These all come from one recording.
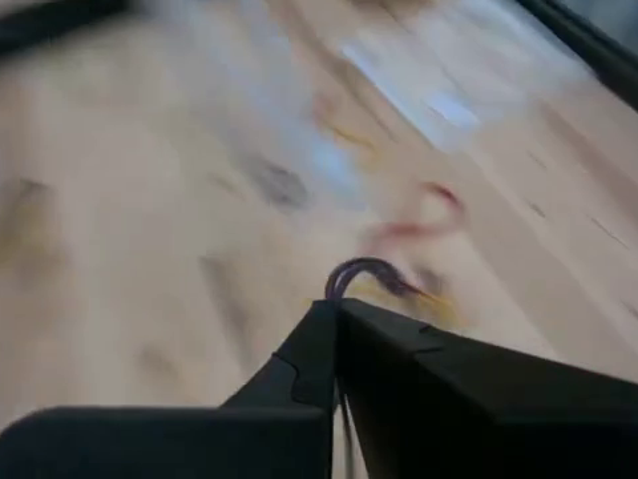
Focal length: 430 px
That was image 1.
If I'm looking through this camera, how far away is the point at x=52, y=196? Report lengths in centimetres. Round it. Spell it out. Thirty-five centimetres
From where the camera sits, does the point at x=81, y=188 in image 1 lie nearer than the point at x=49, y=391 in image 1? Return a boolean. False
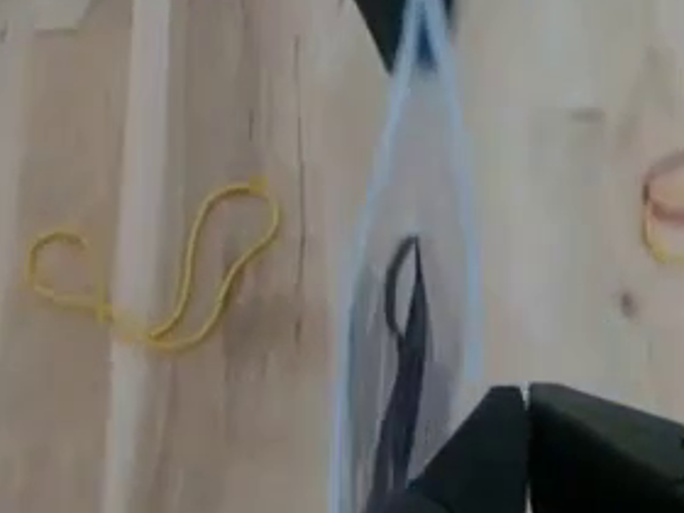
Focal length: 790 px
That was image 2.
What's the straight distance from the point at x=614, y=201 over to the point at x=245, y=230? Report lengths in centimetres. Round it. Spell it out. Seventeen centimetres
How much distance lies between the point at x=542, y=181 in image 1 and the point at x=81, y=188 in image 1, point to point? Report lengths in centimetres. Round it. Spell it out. Thirty-seven centimetres
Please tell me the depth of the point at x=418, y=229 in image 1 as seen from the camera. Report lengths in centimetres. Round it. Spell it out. Thirty-two centimetres
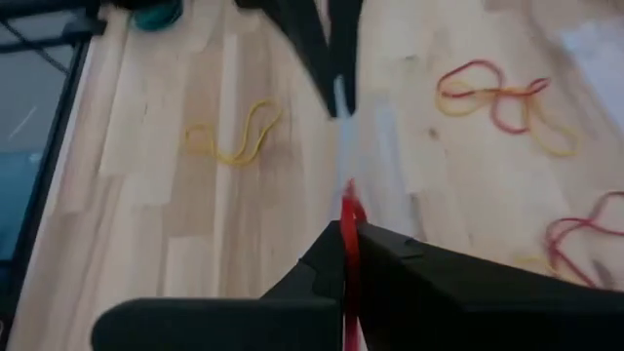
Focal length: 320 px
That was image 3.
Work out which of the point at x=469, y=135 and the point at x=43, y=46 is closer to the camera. The point at x=469, y=135
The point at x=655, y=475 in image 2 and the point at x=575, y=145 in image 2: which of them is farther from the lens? The point at x=575, y=145 in image 2
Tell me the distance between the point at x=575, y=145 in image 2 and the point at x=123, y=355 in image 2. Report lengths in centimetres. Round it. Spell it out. Twenty-two centimetres
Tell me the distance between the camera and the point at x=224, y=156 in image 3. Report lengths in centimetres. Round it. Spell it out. Thirty-two centimetres
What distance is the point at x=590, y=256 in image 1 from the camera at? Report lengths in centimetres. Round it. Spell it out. Thirty centimetres
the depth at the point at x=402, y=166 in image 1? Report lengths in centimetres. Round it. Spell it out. Thirty-four centimetres
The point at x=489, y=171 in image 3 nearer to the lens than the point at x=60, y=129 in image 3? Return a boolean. True
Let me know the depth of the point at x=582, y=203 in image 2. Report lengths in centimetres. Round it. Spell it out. Thirty-five centimetres
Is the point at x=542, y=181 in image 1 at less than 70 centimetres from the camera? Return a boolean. True
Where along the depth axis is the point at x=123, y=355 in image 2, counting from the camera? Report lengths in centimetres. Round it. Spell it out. Thirty-three centimetres
